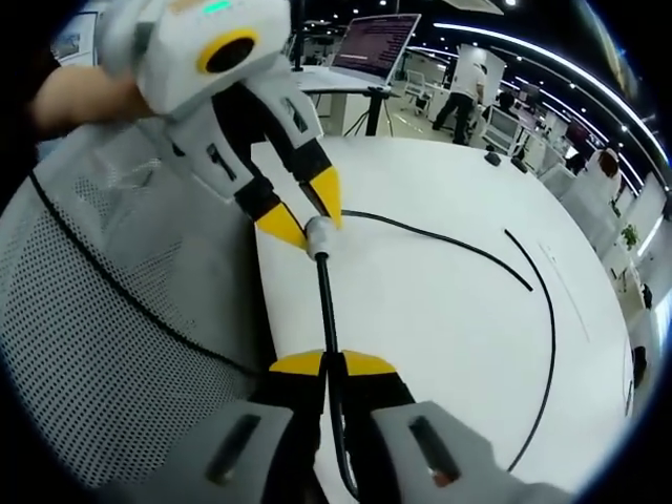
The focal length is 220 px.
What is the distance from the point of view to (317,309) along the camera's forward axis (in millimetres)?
228

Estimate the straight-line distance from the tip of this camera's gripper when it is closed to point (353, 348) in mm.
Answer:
87

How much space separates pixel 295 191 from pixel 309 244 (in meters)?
0.24

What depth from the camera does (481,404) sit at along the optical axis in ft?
0.55

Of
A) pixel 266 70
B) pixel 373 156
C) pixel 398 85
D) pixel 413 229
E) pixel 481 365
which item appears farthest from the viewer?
pixel 398 85

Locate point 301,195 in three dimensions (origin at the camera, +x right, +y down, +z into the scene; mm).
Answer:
(-56, -93, 340)

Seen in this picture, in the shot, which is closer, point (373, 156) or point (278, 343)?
point (278, 343)

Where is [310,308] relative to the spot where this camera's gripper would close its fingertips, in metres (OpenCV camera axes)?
(-0.032, -0.005, 0.102)

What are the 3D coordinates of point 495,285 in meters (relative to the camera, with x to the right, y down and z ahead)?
(0.240, 0.047, 0.273)

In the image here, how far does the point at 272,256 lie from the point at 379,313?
143mm

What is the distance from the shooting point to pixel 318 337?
20.9cm

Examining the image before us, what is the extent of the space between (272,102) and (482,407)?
33.2 cm

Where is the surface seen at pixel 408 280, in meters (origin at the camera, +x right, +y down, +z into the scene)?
(0.089, 0.033, 0.263)

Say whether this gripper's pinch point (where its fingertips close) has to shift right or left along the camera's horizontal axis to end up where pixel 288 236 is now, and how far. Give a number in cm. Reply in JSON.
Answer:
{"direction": "left", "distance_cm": 3.5}

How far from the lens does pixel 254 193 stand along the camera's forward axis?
0.386 feet

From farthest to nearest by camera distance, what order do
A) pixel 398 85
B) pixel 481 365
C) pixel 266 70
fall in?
1. pixel 398 85
2. pixel 481 365
3. pixel 266 70

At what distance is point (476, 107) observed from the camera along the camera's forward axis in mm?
2412

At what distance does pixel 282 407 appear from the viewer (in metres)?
0.05

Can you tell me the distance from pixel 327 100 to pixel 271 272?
290.3 centimetres

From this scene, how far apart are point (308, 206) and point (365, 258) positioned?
0.12 meters

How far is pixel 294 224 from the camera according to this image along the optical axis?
137 millimetres

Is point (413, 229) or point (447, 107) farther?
point (447, 107)

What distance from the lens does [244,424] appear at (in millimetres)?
44

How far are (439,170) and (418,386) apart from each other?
1.544 ft

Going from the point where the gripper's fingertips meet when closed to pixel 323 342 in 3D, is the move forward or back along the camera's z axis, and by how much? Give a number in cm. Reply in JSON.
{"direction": "forward", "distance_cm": 8.1}

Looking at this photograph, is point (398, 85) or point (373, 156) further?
point (398, 85)

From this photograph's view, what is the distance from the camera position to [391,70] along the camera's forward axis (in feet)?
1.25
